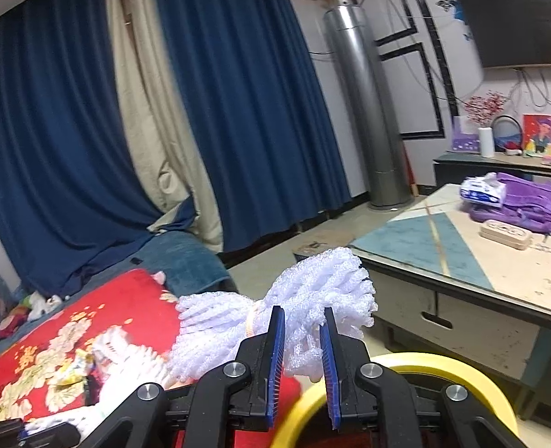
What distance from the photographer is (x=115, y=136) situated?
152.5cm

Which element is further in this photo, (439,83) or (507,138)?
(439,83)

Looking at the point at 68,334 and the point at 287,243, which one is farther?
the point at 287,243

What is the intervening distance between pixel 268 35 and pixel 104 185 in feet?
5.332

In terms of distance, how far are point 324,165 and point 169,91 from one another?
4.251 feet

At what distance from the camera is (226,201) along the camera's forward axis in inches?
76.46

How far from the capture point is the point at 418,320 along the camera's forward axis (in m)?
0.689

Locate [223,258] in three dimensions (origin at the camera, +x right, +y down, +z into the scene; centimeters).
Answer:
(-38.7, 25.2, 203.9)

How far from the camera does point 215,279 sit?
105.4 centimetres

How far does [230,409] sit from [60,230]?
1.852m

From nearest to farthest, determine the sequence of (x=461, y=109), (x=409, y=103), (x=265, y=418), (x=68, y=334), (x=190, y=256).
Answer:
(x=265, y=418)
(x=68, y=334)
(x=190, y=256)
(x=461, y=109)
(x=409, y=103)

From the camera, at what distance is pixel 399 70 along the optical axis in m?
1.918

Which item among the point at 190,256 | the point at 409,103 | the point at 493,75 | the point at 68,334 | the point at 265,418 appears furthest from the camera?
the point at 409,103

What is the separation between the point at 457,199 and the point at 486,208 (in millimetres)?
224

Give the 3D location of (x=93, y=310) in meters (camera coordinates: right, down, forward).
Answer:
(-0.473, 0.206, 0.586)

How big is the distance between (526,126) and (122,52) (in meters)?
2.660

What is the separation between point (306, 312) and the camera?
0.410ft

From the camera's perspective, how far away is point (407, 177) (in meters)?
2.180

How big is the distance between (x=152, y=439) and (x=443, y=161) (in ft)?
6.301

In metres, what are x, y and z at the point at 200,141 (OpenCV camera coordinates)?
(-0.526, -0.574, 1.839)

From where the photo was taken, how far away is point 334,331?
94mm

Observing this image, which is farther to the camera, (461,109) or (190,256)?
(461,109)

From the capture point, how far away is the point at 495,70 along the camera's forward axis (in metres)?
1.227
